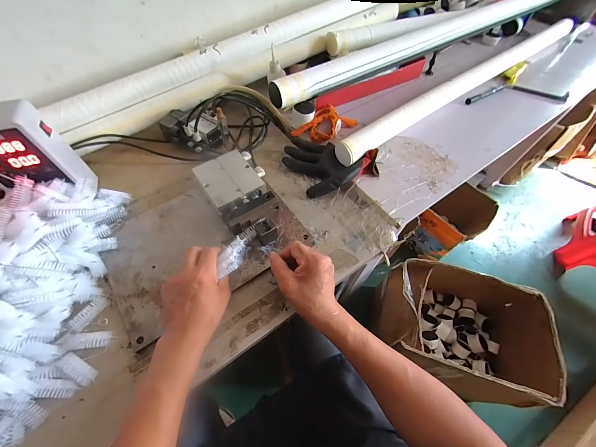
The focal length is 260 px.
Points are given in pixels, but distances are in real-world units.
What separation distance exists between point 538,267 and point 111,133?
1.712 metres

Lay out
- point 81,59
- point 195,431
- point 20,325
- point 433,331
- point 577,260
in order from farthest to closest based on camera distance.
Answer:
point 577,260, point 433,331, point 81,59, point 195,431, point 20,325

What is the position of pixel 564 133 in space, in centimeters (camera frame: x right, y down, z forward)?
(121.9, -41.0, 119.3)

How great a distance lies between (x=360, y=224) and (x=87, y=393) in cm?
47.3

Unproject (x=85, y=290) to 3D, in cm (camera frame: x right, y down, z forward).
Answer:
(-31.8, 10.0, 39.0)

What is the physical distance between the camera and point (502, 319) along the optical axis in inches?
36.88

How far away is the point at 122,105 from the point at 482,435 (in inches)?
31.07

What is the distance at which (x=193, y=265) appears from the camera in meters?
0.362

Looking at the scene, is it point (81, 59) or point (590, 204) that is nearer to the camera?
point (81, 59)

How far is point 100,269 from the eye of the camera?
41.7cm

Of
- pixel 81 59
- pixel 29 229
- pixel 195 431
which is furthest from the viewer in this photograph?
pixel 81 59

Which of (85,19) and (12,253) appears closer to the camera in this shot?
(12,253)

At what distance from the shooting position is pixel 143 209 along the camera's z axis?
1.655 ft

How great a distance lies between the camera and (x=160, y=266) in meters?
0.431

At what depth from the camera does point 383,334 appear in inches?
33.03

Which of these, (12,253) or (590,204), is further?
(590,204)

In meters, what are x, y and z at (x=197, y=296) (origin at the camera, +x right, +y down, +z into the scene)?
(-0.133, 0.096, 0.343)

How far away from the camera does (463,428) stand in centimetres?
29.4

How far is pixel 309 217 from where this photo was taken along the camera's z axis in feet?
1.643

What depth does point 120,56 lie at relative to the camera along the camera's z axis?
55.0 centimetres

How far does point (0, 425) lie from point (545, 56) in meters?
1.534

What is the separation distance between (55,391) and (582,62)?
5.750ft

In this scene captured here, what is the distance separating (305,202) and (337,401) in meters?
0.360
